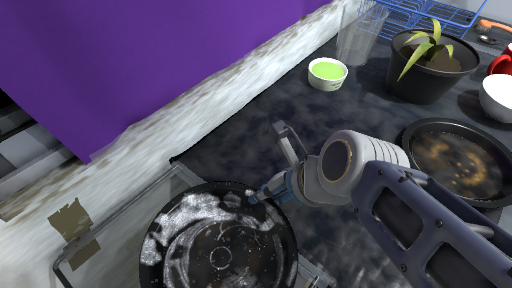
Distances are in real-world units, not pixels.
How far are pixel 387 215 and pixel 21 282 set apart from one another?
53.7 centimetres

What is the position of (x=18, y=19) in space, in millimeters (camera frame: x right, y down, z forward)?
(-238, -125, 277)

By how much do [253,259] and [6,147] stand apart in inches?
14.75

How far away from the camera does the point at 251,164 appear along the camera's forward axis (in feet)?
1.907

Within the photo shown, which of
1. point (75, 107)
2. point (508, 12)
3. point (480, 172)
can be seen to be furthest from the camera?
point (508, 12)

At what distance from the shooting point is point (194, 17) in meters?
0.438

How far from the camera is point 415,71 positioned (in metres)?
0.643

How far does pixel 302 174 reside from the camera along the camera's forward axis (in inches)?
14.29

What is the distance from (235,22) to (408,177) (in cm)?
41.4

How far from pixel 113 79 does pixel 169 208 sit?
0.212 metres

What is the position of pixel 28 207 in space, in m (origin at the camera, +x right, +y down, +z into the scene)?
(-0.310, 0.087, 0.377)

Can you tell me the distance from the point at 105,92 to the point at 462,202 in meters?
0.426

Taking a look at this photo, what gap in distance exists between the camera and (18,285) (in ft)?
1.405

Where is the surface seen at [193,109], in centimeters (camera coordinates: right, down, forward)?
(-12.3, -6.8, 54.6)

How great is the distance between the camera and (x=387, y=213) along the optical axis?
235 millimetres

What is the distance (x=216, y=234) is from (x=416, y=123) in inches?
20.24

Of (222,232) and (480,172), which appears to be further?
(480,172)

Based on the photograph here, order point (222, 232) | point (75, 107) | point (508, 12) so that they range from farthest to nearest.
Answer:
point (508, 12) → point (222, 232) → point (75, 107)

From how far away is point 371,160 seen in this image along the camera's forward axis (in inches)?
10.22

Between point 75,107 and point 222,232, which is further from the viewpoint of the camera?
point 222,232

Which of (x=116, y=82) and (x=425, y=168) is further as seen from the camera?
(x=425, y=168)

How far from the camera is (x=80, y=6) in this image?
0.302 metres

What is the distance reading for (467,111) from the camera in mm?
705
